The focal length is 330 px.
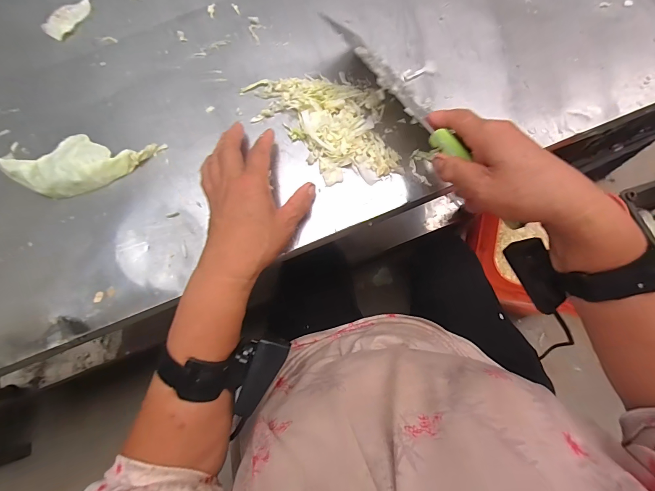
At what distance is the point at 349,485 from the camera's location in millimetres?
216

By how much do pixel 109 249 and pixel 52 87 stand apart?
248 mm

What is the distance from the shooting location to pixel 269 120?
1.257ft

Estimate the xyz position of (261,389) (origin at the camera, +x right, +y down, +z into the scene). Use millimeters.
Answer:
(-60, 131, 305)

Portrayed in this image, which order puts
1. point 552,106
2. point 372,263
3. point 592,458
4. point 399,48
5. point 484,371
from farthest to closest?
point 372,263 > point 399,48 > point 552,106 > point 484,371 > point 592,458

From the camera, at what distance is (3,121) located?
1.351 feet

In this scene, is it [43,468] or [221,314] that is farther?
[43,468]

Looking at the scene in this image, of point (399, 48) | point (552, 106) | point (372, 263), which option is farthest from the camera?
point (372, 263)

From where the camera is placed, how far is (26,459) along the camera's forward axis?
110.2 centimetres

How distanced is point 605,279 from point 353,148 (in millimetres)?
249

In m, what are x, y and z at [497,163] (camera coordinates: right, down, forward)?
(0.130, -0.063, 0.246)

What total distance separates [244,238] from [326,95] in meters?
0.199

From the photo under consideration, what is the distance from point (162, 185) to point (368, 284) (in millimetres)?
841

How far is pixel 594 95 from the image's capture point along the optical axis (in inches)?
14.48

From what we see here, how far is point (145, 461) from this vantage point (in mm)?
268

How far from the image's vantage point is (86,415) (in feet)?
3.866

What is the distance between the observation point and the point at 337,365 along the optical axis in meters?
0.368

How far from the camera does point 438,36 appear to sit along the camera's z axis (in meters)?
0.405

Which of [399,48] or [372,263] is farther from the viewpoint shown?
[372,263]

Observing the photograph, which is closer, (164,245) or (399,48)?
(164,245)

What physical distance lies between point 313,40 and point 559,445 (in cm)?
48.5

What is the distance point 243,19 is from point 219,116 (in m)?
0.154

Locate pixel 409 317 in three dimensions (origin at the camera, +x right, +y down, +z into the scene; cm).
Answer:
(12.4, 10.7, 48.7)
